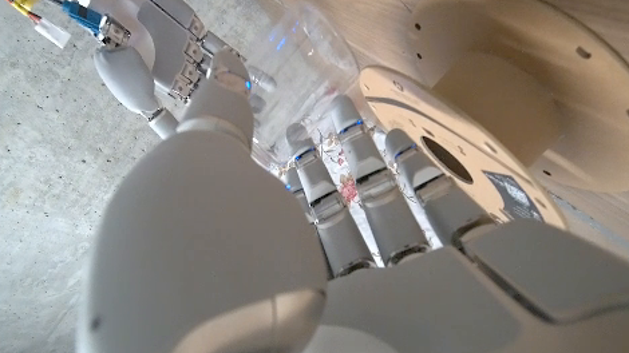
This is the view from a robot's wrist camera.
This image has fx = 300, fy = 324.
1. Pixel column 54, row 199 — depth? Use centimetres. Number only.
76.1
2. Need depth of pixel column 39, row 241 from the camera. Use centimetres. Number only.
79.6
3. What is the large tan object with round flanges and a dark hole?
An empty-looking spool or reel
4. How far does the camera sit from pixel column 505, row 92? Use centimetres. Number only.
21.7
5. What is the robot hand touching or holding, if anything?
Its fingers are against a white item with a floral pattern.
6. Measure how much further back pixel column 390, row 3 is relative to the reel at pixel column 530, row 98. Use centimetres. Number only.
7.3
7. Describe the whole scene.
A grey robot hand reaches over a white item with a floral print, with a clear plastic container beyond its fingers. A tan spool with round flanges lies on the right, on a wood-look surface. Another robot hand and some coloured wires are at the top left, above a grey, concrete-like surface.
